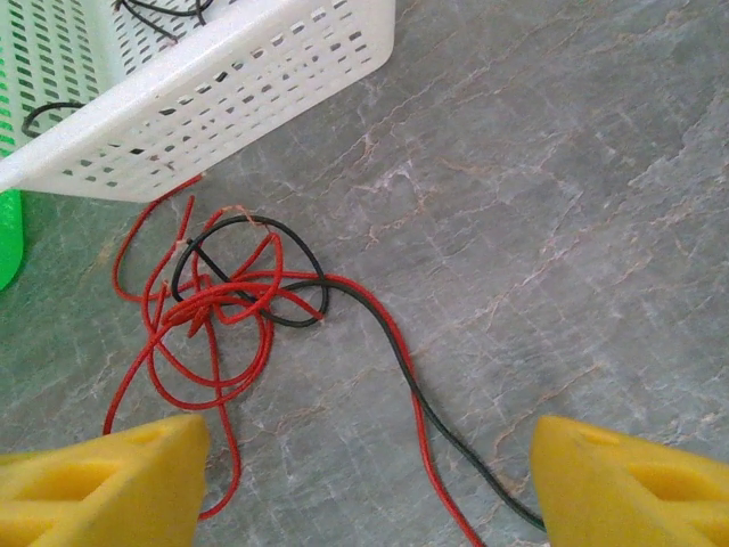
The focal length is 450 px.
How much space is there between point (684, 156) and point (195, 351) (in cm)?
27.4

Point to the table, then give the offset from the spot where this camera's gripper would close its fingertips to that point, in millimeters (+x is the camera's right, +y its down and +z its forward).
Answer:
(548,228), offset (87, -55, 122)

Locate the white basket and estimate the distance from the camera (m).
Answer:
[228,103], 0.217 m

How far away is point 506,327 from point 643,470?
14.2cm

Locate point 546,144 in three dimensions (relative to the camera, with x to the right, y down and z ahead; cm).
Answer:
(9.0, -6.4, 22.5)

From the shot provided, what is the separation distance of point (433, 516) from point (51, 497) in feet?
0.56

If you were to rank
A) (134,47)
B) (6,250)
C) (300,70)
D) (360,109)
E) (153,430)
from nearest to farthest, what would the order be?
(153,430)
(300,70)
(360,109)
(6,250)
(134,47)

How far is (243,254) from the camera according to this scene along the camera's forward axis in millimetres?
267

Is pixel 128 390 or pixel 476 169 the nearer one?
pixel 476 169

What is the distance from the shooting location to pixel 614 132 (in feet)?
0.71

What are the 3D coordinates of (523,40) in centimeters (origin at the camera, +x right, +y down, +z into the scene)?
(8.5, -12.6, 24.3)

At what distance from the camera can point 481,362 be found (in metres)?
0.21

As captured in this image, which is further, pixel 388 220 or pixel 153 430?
pixel 388 220

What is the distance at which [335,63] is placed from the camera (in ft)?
0.75

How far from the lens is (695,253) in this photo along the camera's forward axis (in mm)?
193

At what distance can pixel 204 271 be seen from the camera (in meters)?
0.27

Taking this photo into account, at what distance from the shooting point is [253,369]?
9.59 inches

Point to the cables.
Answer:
(228, 302)

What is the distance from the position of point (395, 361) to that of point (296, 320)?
0.06 meters

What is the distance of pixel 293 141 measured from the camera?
0.28 metres
